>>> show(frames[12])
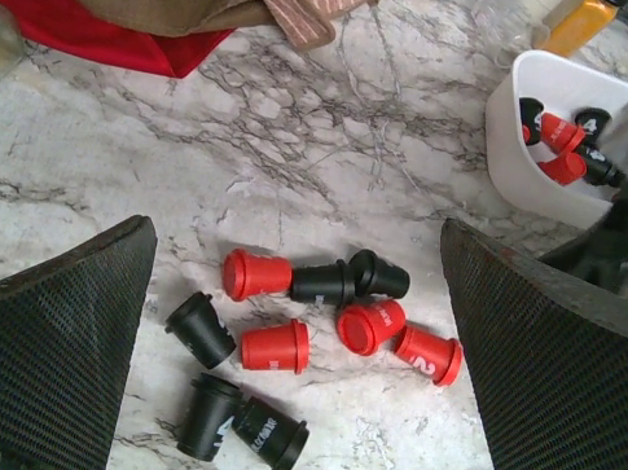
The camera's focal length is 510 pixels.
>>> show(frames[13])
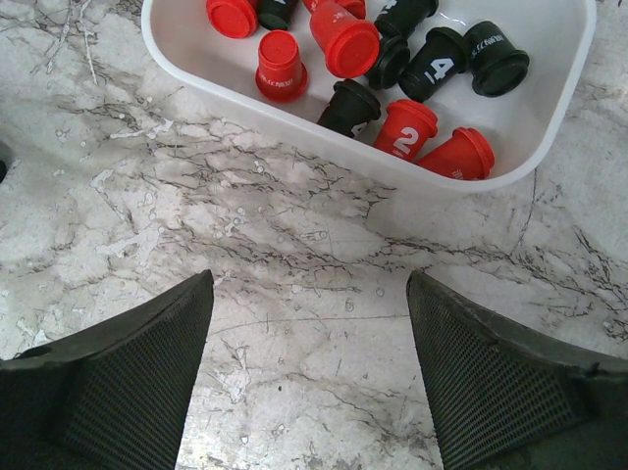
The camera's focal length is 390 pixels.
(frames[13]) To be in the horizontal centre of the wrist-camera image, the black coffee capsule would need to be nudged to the left.
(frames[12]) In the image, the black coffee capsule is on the left.
